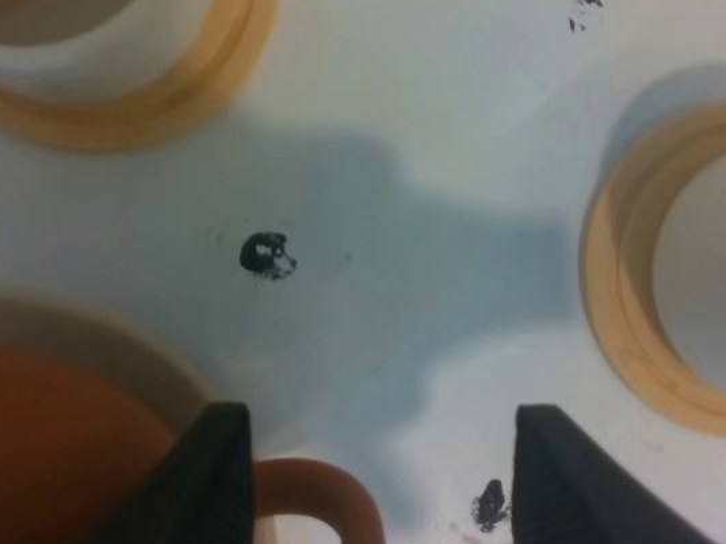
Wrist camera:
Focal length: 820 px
Question: right of the claw: the round reddish-brown clay teapot at x=20, y=444?
Answer: no

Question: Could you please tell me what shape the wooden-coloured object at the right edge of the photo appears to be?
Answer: It appears to be round, though part of it is cut off by the edge of the photo.

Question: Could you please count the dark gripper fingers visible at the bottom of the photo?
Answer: There are two dark gripper fingers visible.

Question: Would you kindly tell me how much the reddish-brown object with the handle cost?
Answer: I'm sorry, but I can't tell its price from a photo.

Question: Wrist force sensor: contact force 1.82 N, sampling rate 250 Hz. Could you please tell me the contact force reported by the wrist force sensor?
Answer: The reported contact force is 1.82 N.

